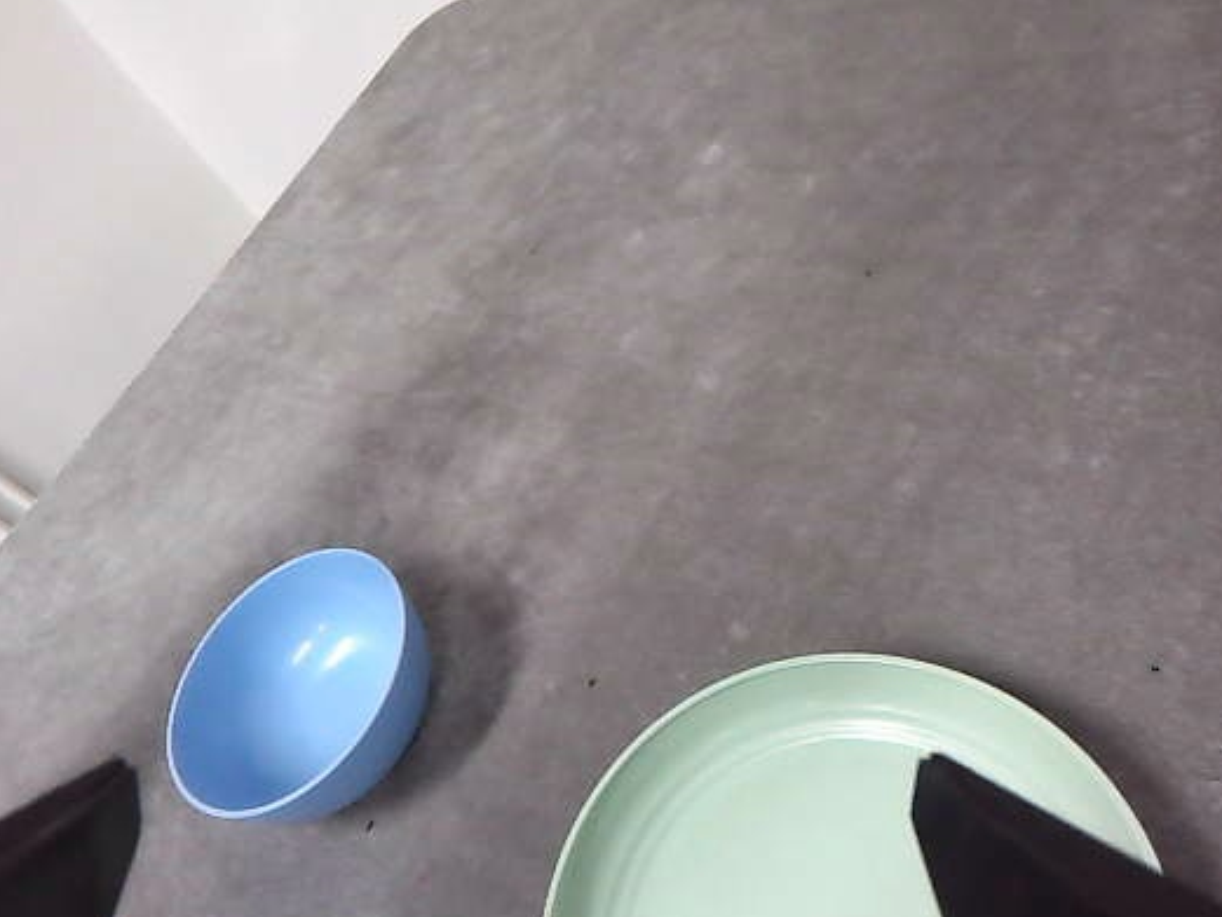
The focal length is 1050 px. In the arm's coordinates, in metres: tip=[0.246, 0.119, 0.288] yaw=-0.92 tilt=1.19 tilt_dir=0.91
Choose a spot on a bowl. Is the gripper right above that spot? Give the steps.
Bowl: pixel (299, 683)
Spot straight below the gripper: below the picture
Gap right in the picture ≈ -0.269 m
Gap up in the picture ≈ 0.243 m
Picture right, in the arm's axes = (cos(yaw), sin(yaw)) = (cos(-0.92), sin(-0.92)) = (0.606, -0.796)
Picture up, in the arm's axes = (-sin(yaw), cos(yaw)) = (0.796, 0.606)
Move = gap right * picture right + gap up * picture up = -0.269 * (0.606, -0.796) + 0.243 * (0.796, 0.606) = (0.030, 0.361) m
New position = tip + move = (0.246, 0.119) + (0.030, 0.361) = (0.276, 0.480) m
Distance to move = sqrt(0.030^2 + 0.361^2) = 0.362 m
Lined up (within 0.02 m)? 0.362 >= 0.02, so no
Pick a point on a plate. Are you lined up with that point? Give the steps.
Plate: pixel (836, 894)
Spot straight below the gripper: below the picture
Gap right in the picture ≈ -0.030 m
Gap up in the picture ≈ 0.092 m
Picture right, in the arm's axes = (cos(yaw), sin(yaw)) = (cos(-0.92), sin(-0.92)) = (0.606, -0.796)
Picture up, in the arm's axes = (-sin(yaw), cos(yaw)) = (0.796, 0.606)
Move = gap right * picture right + gap up * picture up = -0.030 * (0.606, -0.796) + 0.092 * (0.796, 0.606) = (0.055, 0.080) m
New position = tip + move = (0.246, 0.119) + (0.055, 0.080) = (0.301, 0.199) m
Distance to move = sqrt(0.055^2 + 0.080^2) = 0.097 m
Lined up (within 0.02 m)? 0.097 >= 0.02, so no
